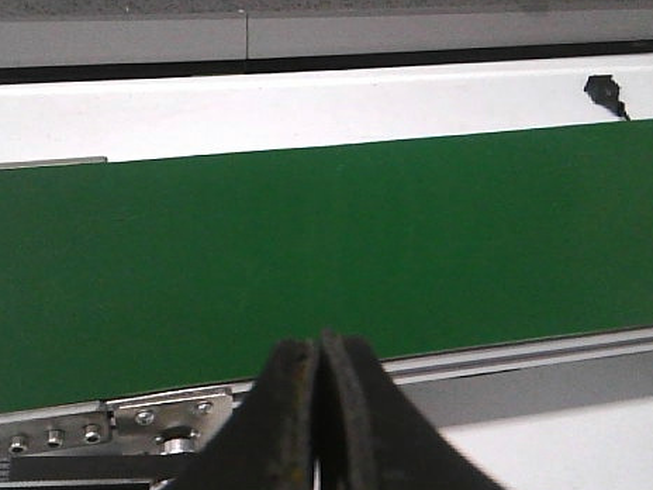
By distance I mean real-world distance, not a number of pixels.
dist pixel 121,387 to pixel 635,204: 11.5 in.
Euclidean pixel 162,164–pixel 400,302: 6.2 in.
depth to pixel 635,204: 15.5 in.
